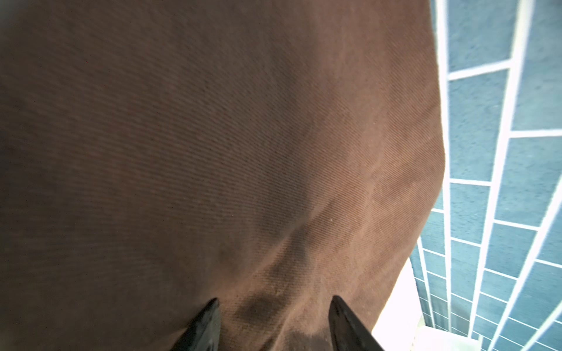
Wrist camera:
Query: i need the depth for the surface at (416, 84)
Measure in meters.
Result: 0.117 meters.
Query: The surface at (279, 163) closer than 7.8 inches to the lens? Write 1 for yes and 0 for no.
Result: 1
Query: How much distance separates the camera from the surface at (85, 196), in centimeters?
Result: 5.4 centimeters.
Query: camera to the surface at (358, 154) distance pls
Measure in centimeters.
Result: 11.0 centimeters.
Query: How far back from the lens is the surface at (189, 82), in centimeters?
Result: 6.3 centimeters.
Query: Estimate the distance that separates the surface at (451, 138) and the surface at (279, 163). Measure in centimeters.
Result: 25.9 centimeters.
